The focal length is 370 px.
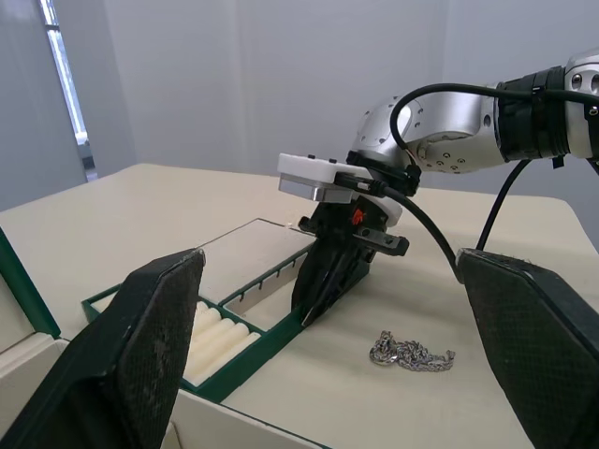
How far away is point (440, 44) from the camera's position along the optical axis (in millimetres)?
724

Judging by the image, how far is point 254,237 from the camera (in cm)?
41.3

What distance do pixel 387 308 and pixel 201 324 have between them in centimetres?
15.0

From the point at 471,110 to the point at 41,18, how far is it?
1383 millimetres

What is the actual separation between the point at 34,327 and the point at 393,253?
230 mm

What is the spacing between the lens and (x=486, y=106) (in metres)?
0.257

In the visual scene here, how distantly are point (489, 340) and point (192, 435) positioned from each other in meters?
0.148

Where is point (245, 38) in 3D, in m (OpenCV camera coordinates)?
(-0.122, -0.442, 0.874)

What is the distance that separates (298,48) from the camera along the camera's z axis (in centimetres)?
83.4

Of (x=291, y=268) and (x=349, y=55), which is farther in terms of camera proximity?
(x=349, y=55)

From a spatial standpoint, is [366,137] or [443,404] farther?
[366,137]

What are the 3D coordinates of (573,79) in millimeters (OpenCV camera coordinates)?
(168, -89, 222)

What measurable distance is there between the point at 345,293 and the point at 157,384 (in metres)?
0.273

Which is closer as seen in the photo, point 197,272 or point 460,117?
point 197,272

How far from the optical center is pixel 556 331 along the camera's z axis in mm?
64

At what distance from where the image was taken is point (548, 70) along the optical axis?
23.6 centimetres

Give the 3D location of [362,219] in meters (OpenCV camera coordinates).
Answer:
(0.049, -0.004, 0.281)

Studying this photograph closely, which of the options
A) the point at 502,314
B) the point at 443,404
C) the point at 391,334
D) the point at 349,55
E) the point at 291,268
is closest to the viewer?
the point at 502,314

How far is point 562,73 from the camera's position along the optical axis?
0.747 feet

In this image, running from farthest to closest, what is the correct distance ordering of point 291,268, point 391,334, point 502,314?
1. point 291,268
2. point 391,334
3. point 502,314

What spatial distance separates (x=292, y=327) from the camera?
28.2 cm

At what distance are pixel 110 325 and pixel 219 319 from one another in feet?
0.768

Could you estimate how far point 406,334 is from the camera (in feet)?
0.915
